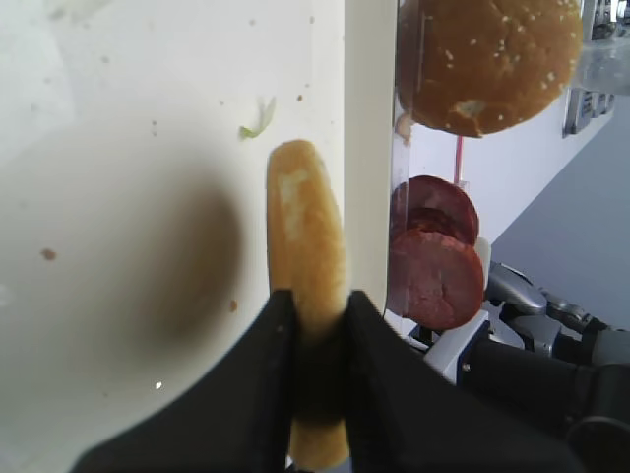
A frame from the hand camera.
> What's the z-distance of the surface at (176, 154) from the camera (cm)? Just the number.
16.5
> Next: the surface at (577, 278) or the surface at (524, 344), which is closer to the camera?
surface at (524, 344)
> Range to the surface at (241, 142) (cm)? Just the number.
19.0
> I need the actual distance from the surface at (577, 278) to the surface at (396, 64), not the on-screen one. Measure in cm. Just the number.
153.1
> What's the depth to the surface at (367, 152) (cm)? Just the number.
25.2
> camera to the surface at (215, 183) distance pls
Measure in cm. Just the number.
18.2
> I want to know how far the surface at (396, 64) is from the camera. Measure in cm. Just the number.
23.4
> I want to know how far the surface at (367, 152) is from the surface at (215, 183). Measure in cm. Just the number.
9.8
